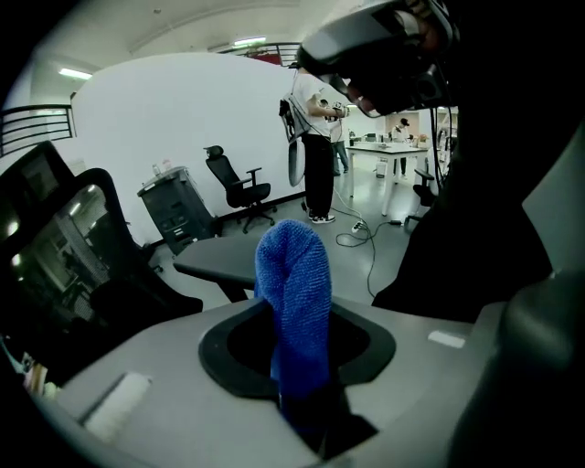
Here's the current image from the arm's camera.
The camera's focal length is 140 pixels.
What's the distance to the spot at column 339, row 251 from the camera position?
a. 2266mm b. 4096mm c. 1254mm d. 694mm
c
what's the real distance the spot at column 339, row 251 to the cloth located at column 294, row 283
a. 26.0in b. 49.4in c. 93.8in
b
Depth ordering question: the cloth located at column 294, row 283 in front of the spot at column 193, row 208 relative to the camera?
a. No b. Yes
b
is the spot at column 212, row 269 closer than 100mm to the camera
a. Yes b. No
b
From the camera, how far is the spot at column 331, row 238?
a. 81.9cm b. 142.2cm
b
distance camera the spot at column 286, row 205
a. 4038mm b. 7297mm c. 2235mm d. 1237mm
c
